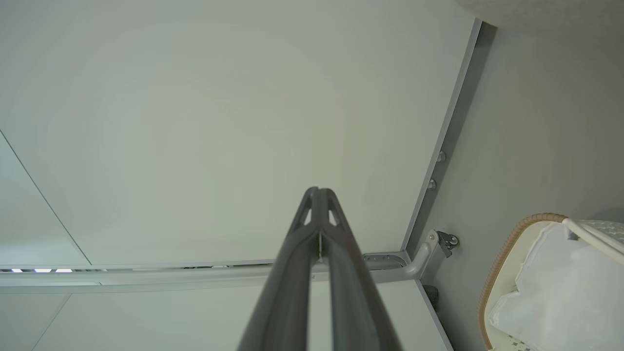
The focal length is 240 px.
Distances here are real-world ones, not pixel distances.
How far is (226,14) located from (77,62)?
330 millimetres

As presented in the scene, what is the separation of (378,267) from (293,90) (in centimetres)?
69.2

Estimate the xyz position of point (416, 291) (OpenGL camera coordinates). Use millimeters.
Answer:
(335, -373, -761)

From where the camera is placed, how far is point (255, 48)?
515 millimetres

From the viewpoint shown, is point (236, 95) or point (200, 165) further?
point (200, 165)

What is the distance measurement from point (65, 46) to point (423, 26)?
75.4 cm

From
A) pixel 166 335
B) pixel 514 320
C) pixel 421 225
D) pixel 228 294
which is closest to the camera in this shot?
pixel 514 320

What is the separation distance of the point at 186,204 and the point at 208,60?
40.9 cm

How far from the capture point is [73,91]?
50.2 centimetres

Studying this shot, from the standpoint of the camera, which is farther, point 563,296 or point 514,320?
point 514,320

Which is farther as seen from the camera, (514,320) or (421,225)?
(421,225)

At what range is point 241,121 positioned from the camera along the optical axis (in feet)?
1.957

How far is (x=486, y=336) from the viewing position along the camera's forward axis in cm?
41.7

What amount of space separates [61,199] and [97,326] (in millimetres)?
365

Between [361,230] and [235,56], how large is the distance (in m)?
0.659

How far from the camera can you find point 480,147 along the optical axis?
0.610 metres

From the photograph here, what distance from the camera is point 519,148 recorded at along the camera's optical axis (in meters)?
0.500

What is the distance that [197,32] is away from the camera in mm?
482

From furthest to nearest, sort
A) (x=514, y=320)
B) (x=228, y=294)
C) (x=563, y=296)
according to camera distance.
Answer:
1. (x=228, y=294)
2. (x=514, y=320)
3. (x=563, y=296)

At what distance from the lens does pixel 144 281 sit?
0.732m

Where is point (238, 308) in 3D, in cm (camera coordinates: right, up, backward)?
(-21.5, -39.1, -69.8)

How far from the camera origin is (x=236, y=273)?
78.8 cm

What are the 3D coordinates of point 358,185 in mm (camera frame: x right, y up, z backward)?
(144, -31, -739)
